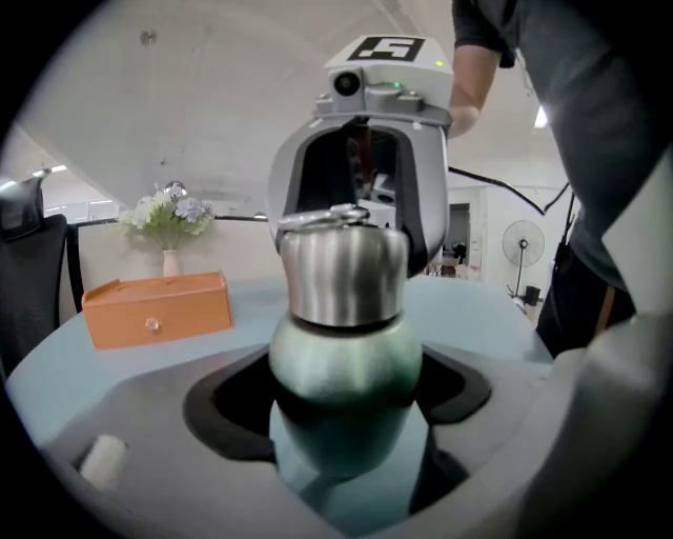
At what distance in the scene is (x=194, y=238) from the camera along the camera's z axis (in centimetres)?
42.5

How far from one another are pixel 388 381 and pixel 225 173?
17.199ft

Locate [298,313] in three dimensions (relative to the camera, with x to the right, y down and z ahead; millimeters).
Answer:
(-19, 21, 71)

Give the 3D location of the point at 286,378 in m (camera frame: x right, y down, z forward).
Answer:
(-0.026, 0.056, 0.068)

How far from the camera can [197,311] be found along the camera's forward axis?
0.187 metres

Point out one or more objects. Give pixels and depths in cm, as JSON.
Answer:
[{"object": "upright green metal travel cup", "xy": [344, 354], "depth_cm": 6.2}]

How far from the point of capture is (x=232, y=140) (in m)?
2.432

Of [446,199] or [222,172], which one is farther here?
[222,172]

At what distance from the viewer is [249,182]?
4053 millimetres

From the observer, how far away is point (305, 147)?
0.086 m

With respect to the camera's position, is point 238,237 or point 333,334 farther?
point 238,237

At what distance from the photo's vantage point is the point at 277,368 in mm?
73

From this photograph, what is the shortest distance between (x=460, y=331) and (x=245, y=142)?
4.300 metres

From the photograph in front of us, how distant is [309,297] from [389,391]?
2.31 inches

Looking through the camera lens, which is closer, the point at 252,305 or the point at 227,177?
the point at 252,305

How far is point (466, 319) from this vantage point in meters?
0.249

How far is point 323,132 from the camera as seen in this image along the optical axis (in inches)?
3.42

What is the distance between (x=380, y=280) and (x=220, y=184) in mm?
5749
